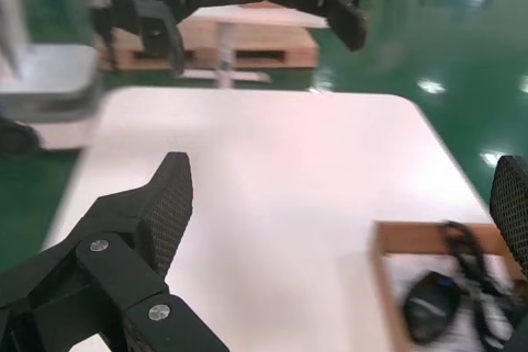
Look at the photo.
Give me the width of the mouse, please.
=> 5.5 centimeters
